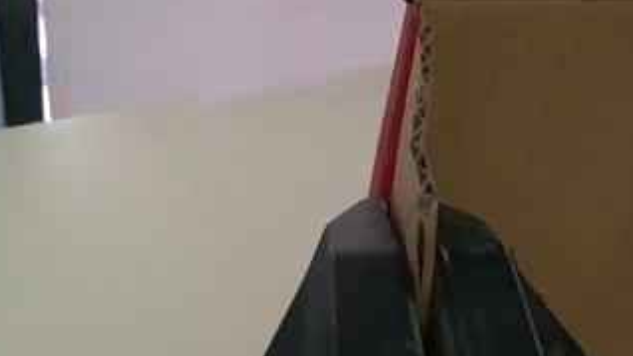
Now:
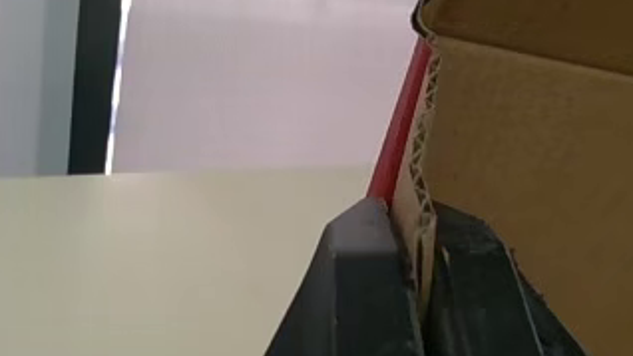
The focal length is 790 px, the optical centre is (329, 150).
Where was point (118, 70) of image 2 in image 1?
[41, 19]
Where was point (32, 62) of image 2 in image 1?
out of view
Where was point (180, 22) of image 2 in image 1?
out of view
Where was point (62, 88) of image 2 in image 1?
out of view
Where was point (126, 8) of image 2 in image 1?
out of view
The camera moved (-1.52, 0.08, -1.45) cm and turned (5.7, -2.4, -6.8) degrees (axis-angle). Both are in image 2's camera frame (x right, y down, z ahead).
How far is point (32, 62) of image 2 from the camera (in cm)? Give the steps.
In image 1: out of view, so can't triangulate
Estimated depth ≈ 70.2 cm
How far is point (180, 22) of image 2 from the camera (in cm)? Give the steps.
In image 1: out of view, so can't triangulate
Estimated depth ≈ 76.2 cm
